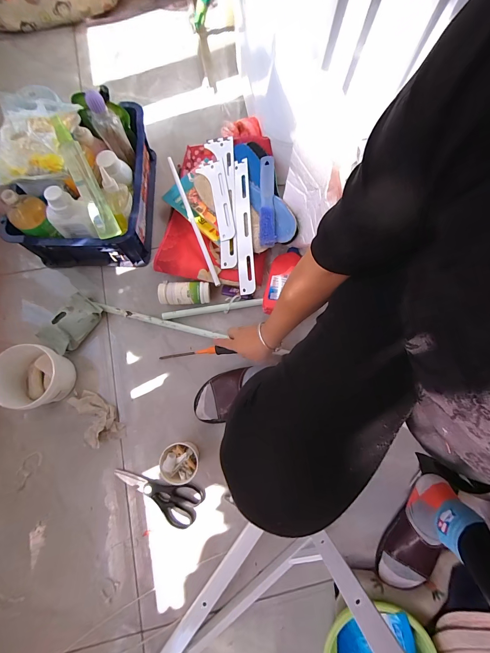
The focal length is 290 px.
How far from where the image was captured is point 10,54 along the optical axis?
84.9 cm

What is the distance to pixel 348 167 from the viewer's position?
27.04 inches

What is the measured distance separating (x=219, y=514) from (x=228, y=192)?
28.54 inches

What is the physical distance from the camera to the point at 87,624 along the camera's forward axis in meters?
0.545

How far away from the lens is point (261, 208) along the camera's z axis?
2.084ft

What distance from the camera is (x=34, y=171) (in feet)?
1.738

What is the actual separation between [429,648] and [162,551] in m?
0.508

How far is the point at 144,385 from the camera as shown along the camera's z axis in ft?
2.161

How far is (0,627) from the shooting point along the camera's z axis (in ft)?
1.769

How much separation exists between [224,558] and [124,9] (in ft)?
5.129

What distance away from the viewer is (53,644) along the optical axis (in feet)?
1.760

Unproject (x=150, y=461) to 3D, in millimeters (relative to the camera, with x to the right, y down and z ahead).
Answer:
(-206, 294, 620)

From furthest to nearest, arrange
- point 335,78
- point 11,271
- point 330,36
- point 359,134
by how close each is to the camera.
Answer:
point 11,271 → point 359,134 → point 335,78 → point 330,36

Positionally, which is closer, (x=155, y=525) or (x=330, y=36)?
(x=330, y=36)

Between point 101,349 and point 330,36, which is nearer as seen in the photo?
point 330,36

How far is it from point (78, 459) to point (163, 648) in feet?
1.257

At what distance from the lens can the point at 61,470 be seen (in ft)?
1.982

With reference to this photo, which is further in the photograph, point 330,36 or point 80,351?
point 80,351

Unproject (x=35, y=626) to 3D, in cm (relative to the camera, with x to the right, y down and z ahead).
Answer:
(-39.6, 56.9, 54.0)

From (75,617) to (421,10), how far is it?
3.951 feet

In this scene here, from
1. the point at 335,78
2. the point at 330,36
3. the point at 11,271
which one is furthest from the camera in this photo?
the point at 11,271

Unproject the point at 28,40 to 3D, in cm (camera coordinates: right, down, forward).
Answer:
(-66.5, -88.0, 87.5)

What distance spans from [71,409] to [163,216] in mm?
518
